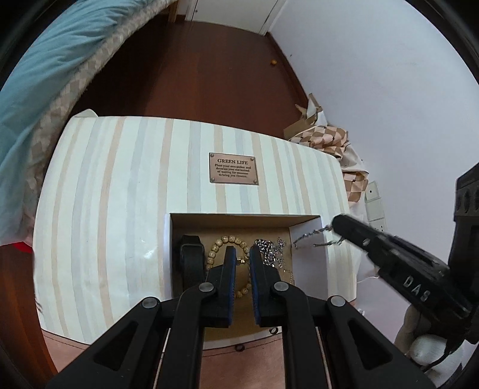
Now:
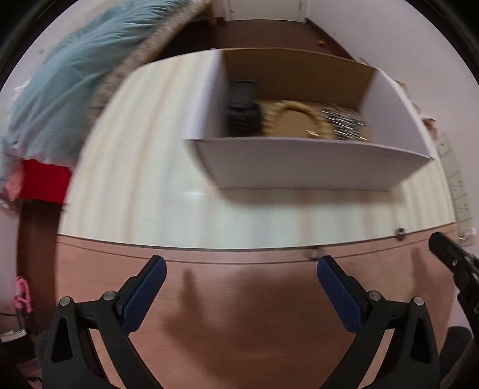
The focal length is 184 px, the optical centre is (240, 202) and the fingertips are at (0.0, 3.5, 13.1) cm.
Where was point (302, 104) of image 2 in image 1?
[238, 238]
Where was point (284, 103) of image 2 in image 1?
[223, 240]
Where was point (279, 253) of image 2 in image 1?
[217, 349]
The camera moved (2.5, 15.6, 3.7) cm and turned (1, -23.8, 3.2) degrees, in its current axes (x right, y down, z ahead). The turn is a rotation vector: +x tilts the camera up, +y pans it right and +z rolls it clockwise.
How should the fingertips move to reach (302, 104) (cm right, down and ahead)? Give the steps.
In image 1: (238, 238)
Lens distortion: too large to triangulate
Depth ≈ 17.7 cm
Right of the camera ≈ 7.0 cm
Down from the camera ≈ -11.0 cm
From the fingertips = (right, down, depth) - fingertips = (7.0, -11.0, 17.7) - (0.0, 3.5, 13.1) = (7.0, -14.5, 4.6) cm
Between the fingers? no
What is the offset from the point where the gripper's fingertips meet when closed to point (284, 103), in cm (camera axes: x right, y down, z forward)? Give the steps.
In image 1: (223, 240)
Lens distortion: too large to triangulate
Depth ≈ 17.8 cm
Right of the camera ≈ 4.8 cm
Down from the camera ≈ -11.0 cm
From the fingertips = (right, down, depth) - fingertips = (4.8, -11.0, 17.8) - (0.0, 3.5, 13.1) = (4.8, -14.5, 4.7) cm
Between the fingers? no
